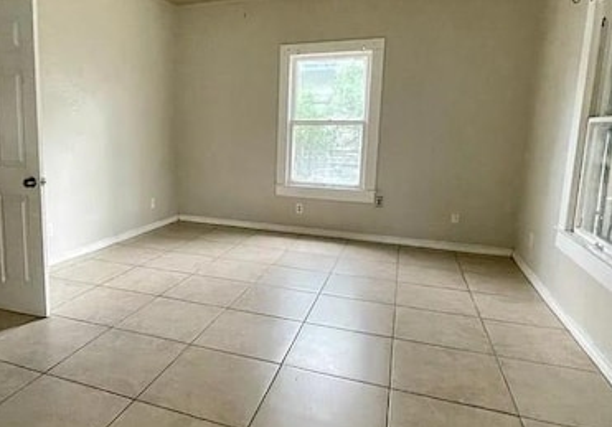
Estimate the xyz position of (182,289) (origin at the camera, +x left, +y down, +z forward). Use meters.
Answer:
(0.94, 0.56, 3.28)

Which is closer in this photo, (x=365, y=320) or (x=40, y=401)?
(x=40, y=401)

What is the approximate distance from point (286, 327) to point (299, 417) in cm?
86

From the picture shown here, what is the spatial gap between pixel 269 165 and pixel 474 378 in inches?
131

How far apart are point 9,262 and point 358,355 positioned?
221cm

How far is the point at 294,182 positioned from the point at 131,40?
2.28m

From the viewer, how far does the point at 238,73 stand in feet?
16.6

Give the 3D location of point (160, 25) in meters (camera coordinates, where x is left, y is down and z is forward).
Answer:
(1.66, -2.11, 4.90)

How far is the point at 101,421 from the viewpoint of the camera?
5.89ft

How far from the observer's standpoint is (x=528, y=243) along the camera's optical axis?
4.13 m

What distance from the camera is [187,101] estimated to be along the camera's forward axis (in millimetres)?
5292

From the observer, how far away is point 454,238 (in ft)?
15.7

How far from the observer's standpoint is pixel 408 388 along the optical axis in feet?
7.38

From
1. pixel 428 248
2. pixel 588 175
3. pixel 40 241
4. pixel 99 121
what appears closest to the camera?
pixel 40 241

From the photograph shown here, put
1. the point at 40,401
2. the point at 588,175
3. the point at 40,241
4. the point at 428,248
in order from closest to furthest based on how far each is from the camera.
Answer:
the point at 40,401, the point at 40,241, the point at 588,175, the point at 428,248

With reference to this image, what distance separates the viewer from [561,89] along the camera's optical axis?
354 cm

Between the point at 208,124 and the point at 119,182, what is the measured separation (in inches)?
52.8

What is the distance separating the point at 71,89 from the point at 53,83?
0.21 meters

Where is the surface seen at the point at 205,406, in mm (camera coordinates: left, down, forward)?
(455, 851, 1962)

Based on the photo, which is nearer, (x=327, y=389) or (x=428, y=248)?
(x=327, y=389)

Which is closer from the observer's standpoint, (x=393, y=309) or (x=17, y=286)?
(x=17, y=286)

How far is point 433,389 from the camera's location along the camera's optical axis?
2.25 meters

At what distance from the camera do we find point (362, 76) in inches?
189
